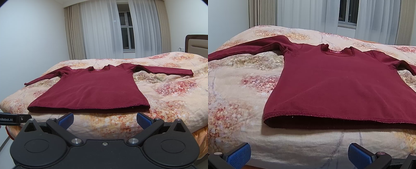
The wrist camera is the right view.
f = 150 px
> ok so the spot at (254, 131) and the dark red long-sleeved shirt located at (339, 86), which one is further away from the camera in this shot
The dark red long-sleeved shirt located at (339, 86) is the more distant one.
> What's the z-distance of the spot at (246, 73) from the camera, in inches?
Maybe 14.4 in.
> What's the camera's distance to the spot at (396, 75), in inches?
Around 19.5 in.
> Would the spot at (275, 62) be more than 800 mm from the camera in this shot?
No
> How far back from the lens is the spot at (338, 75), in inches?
I'd estimate 16.1 in.
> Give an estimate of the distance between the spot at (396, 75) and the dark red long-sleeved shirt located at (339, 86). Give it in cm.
Estimated: 28.8 cm.
